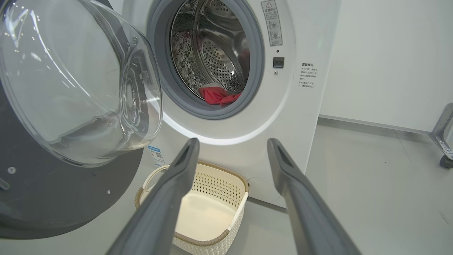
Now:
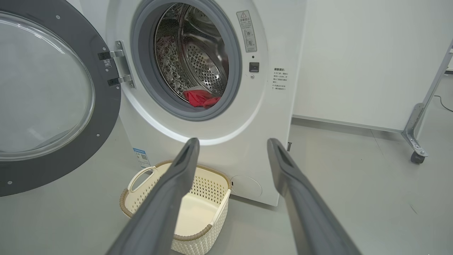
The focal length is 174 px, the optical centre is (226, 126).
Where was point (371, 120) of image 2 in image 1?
[397, 121]
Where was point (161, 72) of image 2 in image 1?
[177, 69]
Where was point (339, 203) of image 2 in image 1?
[362, 210]
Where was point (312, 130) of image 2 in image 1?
[331, 130]
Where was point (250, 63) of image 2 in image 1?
[274, 58]
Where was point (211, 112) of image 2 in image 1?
[229, 110]
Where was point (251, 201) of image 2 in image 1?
[267, 204]
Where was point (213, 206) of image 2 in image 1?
[231, 209]
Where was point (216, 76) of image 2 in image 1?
[232, 73]
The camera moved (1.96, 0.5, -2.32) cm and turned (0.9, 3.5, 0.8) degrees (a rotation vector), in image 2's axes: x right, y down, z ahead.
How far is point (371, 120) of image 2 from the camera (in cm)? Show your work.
Same point in image 1: (397, 121)
Lens distortion: too large to triangulate
Depth by eye ≈ 82.1 cm
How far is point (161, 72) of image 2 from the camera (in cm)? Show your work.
Same point in image 1: (177, 69)
Lens distortion: small
Corrected for the turn = (177, 69) rotated by (-0.9, -3.5, -0.8) degrees = (165, 72)
Parallax in x = 165 - 161 = 4 px, too small to triangulate
Depth by eye ≈ 55.5 cm
